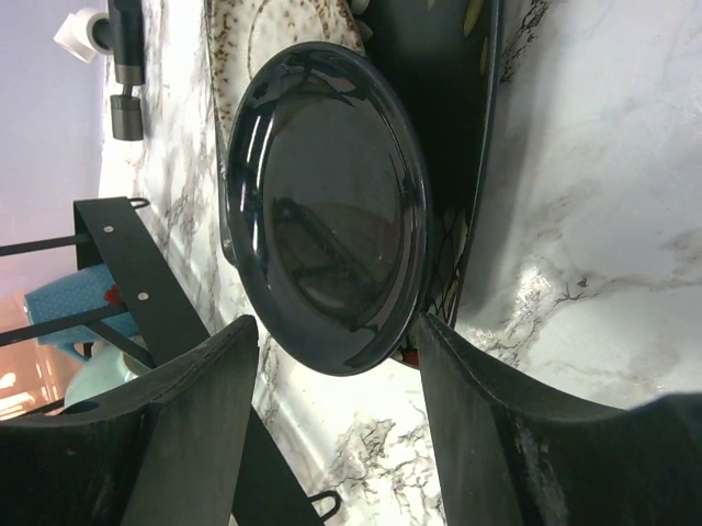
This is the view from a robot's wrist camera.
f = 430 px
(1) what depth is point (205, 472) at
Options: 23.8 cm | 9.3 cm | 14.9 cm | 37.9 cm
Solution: 9.3 cm
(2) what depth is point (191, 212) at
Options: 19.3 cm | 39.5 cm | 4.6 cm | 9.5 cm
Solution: 39.5 cm
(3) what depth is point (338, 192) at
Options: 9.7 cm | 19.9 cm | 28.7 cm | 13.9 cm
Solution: 19.9 cm
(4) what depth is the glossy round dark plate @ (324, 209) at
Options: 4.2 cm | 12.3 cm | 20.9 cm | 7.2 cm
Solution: 20.9 cm
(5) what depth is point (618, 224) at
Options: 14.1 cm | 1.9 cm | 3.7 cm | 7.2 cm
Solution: 14.1 cm
